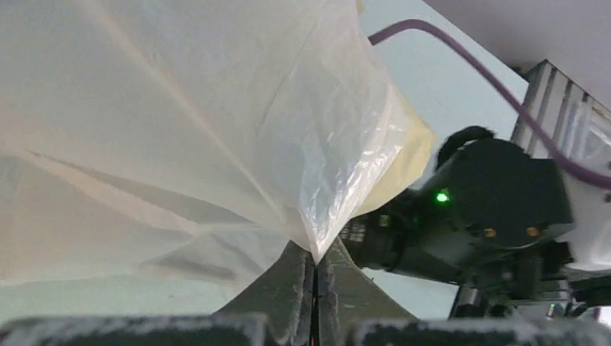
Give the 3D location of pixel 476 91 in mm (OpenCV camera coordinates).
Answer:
(207, -99, 548)

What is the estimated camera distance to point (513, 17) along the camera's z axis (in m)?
0.581

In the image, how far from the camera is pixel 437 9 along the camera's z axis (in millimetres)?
599

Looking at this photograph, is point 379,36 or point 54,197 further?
point 379,36

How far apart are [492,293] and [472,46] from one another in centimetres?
38.3

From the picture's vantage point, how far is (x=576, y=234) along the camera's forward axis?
9.55 inches

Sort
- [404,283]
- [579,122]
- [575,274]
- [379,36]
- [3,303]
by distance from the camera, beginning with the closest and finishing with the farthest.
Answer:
[575,274], [3,303], [404,283], [379,36], [579,122]

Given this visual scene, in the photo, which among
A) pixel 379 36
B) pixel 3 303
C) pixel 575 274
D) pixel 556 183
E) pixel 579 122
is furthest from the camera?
pixel 579 122

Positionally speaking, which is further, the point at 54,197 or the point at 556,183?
the point at 54,197

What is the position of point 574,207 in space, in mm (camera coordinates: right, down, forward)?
(146, 19, 242)

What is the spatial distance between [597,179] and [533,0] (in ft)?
1.341

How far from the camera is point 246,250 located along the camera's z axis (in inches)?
11.04

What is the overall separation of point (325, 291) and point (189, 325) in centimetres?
6.0

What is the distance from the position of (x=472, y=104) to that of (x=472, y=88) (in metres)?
0.023

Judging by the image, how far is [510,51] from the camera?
2.016ft

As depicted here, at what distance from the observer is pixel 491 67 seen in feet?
1.879

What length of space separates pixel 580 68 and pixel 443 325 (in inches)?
27.30

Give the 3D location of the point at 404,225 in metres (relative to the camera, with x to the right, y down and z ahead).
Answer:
(0.059, 0.031, 0.270)

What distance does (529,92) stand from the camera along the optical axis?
584 millimetres

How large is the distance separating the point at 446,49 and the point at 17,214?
18.68 inches

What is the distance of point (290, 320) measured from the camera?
0.074m

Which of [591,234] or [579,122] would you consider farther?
[579,122]

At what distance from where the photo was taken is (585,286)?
366 millimetres
